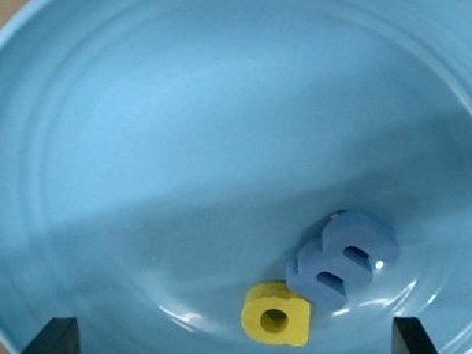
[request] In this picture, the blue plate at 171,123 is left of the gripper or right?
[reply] left
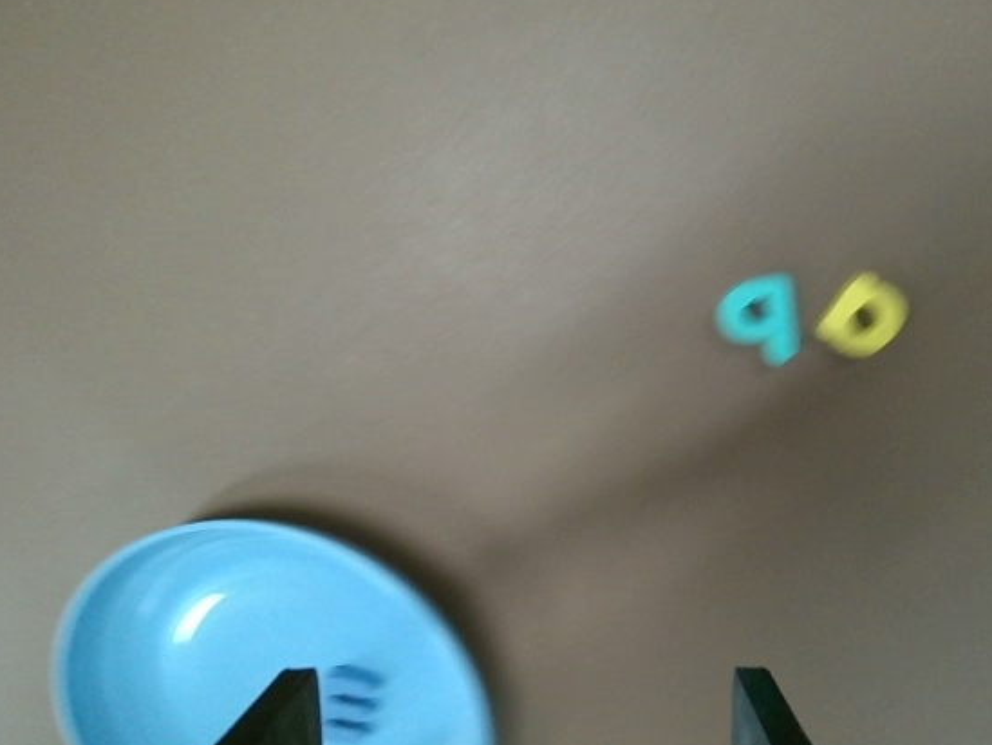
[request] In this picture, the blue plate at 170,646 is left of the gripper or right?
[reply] left
